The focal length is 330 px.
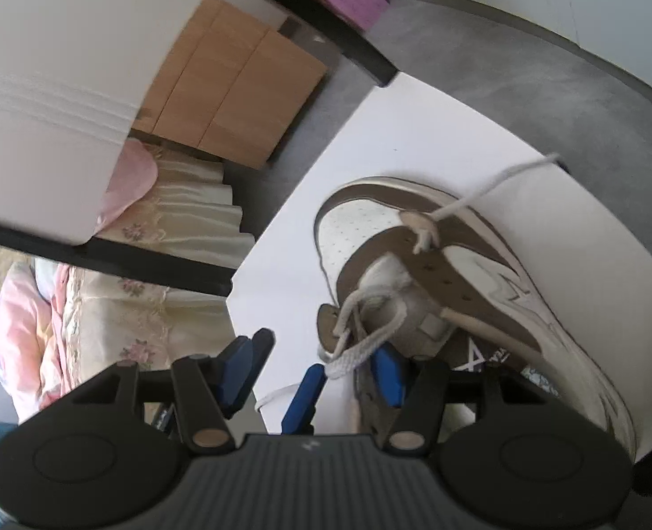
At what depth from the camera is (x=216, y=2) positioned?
0.585 metres

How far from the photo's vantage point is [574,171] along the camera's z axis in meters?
0.472

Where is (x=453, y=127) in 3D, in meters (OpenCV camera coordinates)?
(0.104, -0.111, 0.239)

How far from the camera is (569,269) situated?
170 mm

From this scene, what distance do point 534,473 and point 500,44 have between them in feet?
2.794

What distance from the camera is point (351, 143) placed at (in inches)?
12.23

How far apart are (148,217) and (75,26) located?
588 millimetres

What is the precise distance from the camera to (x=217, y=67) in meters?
0.720

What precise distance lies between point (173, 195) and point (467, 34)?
86.7cm

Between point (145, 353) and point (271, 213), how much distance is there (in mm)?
656

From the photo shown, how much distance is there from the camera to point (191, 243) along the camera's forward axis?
0.693 metres

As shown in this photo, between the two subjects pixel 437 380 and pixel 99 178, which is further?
pixel 99 178

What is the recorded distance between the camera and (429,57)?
70.4cm

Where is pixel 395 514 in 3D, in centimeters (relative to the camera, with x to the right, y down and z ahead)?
(1.1, 3.6, 3.8)

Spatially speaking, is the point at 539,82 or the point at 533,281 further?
the point at 539,82

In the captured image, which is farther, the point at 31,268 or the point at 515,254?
the point at 31,268

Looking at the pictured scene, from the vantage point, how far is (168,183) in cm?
83.3

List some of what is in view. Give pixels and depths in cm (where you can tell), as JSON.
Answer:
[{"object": "white table", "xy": [361, 133], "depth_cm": 30.4}, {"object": "brown-and-white sneaker", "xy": [472, 262]}]
